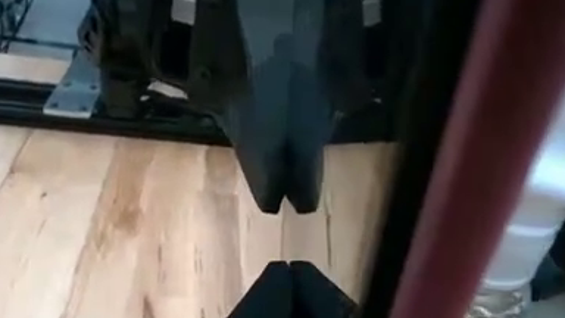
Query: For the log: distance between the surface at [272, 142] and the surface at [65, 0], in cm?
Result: They're about 309 cm apart.
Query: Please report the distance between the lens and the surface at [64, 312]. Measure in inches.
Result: Close to 13 in.
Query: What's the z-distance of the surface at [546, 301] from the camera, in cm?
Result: 150 cm or so.
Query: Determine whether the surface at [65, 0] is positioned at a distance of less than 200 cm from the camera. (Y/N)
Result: N.
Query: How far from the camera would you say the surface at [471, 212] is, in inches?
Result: Depth: 2 in.
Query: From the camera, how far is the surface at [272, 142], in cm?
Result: 12 cm.
